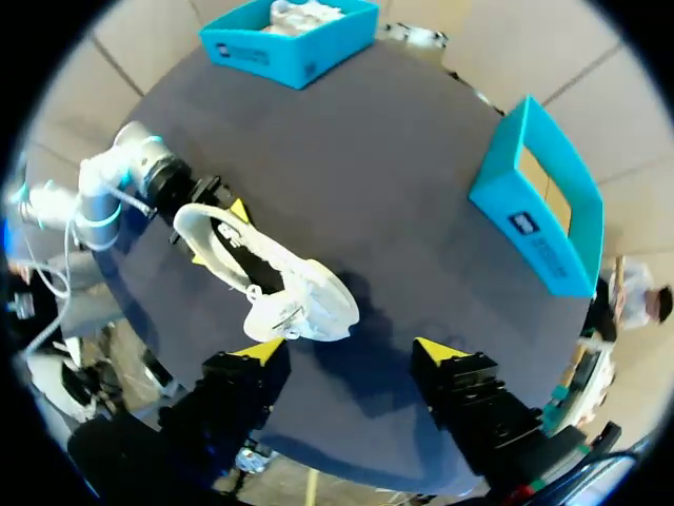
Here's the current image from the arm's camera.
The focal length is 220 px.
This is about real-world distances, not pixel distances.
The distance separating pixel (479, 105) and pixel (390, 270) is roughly 506mm.
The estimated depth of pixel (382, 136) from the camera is 370mm.
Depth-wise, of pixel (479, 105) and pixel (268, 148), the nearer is pixel (268, 148).
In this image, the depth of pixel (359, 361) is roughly 340mm.
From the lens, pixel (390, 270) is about 354mm away.
